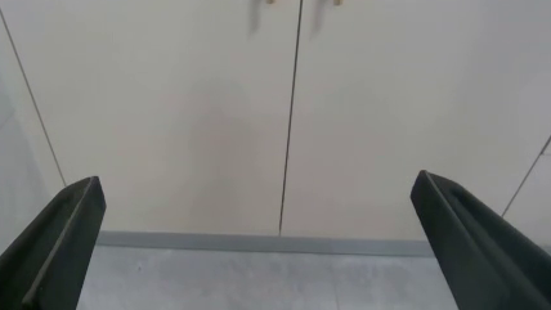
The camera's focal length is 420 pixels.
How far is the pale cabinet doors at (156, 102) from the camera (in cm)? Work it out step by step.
Real span ~ 40.1 cm
Edges: (36, 102), (287, 102)
Span in pixels = 287 - 36 = 251 px
Distance from the camera = focal length * real span / span in pixels = 420 * 40.1 / 251 = 67.1 cm
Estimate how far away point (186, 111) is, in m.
0.680
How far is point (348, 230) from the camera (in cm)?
87.1
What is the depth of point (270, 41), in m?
0.597
